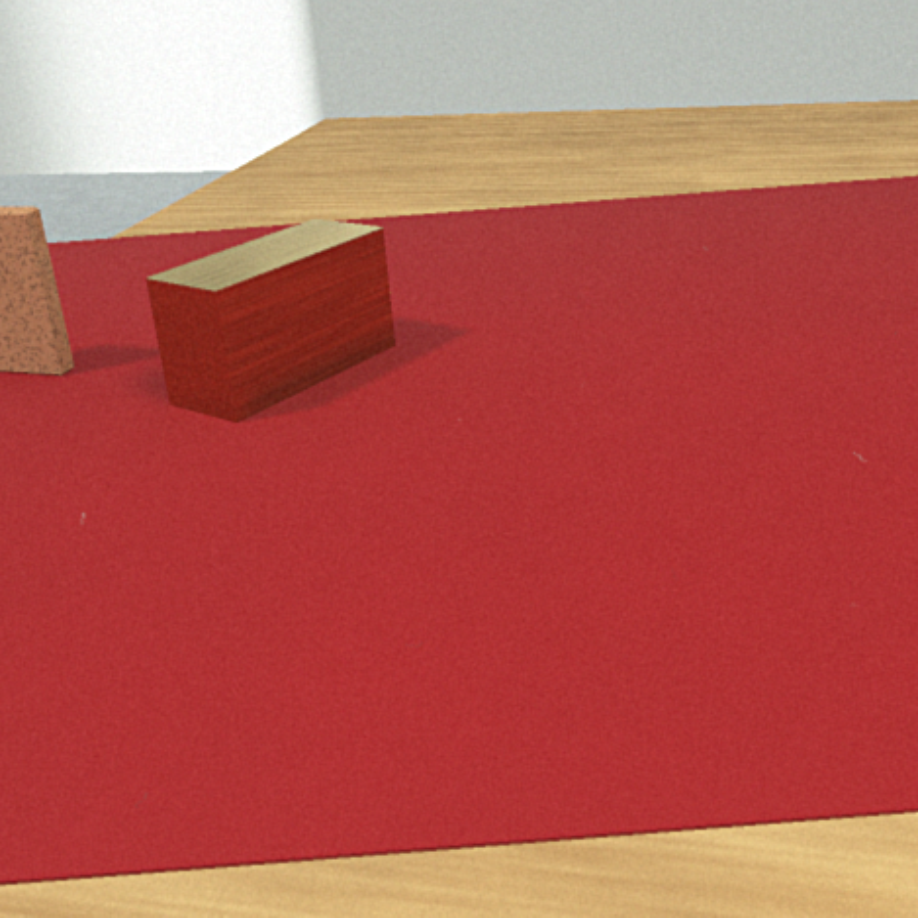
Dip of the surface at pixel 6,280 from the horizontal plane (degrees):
90
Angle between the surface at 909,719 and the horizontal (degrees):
0
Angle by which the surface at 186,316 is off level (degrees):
90
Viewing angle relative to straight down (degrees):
65
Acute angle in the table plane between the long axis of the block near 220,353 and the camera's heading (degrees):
39
